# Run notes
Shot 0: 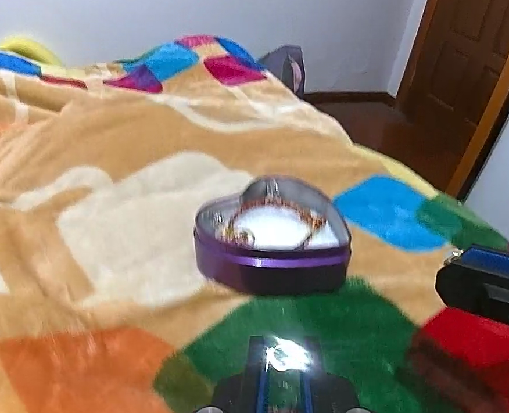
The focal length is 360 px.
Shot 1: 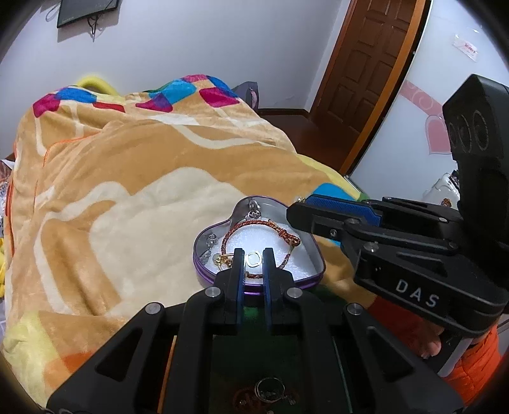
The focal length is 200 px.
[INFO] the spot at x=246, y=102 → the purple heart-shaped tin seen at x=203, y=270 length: 136 centimetres
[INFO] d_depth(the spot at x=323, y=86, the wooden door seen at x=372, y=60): 56 centimetres
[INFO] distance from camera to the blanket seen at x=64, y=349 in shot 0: 16 centimetres
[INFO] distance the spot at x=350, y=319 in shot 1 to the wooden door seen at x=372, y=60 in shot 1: 197 centimetres
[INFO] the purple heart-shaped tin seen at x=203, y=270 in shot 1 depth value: 13 centimetres
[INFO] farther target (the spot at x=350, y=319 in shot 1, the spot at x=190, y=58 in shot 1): the spot at x=190, y=58 in shot 1
